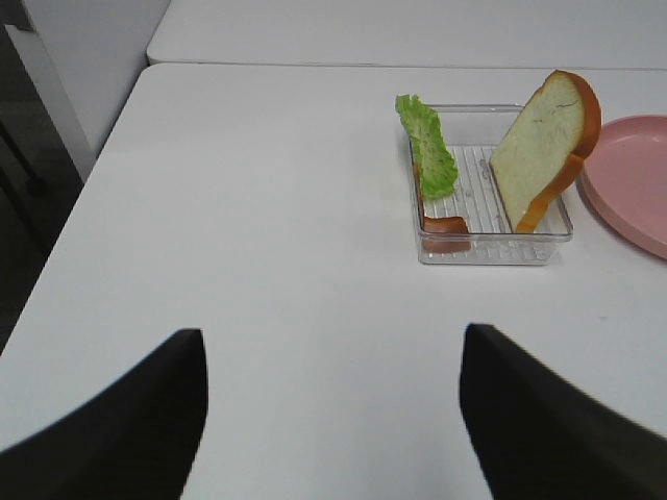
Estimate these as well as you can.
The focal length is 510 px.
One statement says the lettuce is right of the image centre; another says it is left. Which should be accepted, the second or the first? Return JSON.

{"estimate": "the first"}

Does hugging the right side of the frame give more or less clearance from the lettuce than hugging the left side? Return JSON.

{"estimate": "less"}

